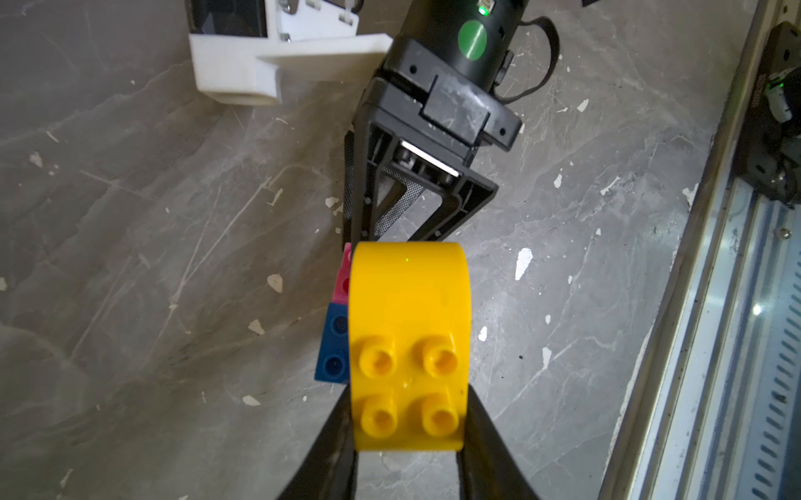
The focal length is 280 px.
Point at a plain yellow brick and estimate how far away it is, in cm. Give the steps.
Pixel: (409, 303)
Opposite edges: (349, 346), (469, 346)
Apparent size = 469 - 349 = 120 px
Actual size ≈ 3.2 cm
Distance = focal length · actual size / apparent size = 280 · 3.2 / 120 = 7.5 cm
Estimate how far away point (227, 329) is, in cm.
18.6
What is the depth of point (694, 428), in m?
0.229
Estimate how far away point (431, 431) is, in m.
0.073
